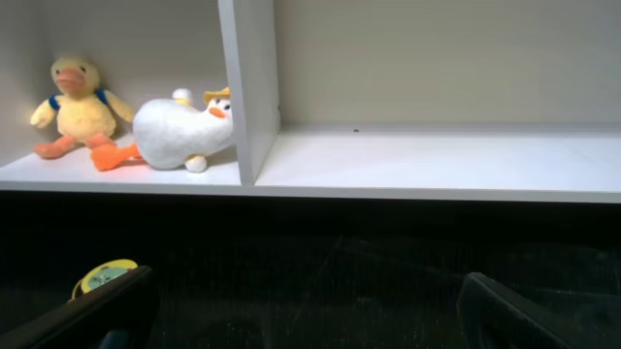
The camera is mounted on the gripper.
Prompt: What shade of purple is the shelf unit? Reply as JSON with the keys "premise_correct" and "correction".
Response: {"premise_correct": false, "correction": "The shelf unit is white, not purple."}

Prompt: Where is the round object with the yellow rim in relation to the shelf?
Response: The round object with the yellow rim is below the shelf, on the left side.

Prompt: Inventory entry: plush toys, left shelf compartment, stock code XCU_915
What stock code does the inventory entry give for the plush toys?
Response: The stock code given for the plush toys is XCU_915.

Prompt: The gripper tips — how far from the yellow duck at (75, 105)? No need to be exact.
Response: roughly 0.44 m

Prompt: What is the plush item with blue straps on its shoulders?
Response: A toy duck

Prompt: What lateral offset separates the white duck at (179, 131) from the gripper's fingertips? No need to be exact.
Response: left: 0.14 m

